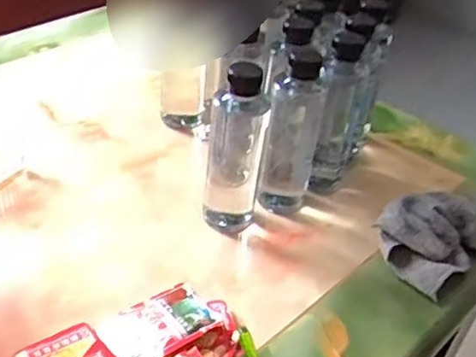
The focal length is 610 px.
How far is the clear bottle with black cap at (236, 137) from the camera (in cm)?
59.4
